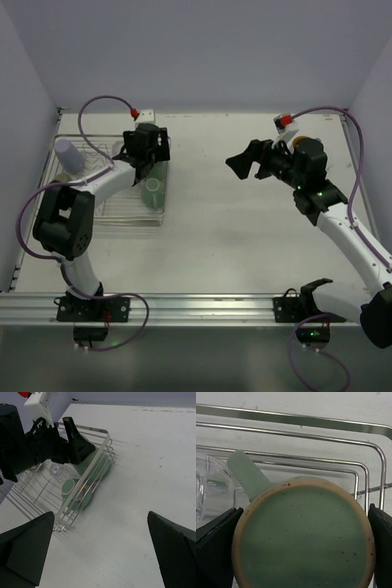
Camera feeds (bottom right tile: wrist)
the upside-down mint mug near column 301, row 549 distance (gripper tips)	3.1 cm
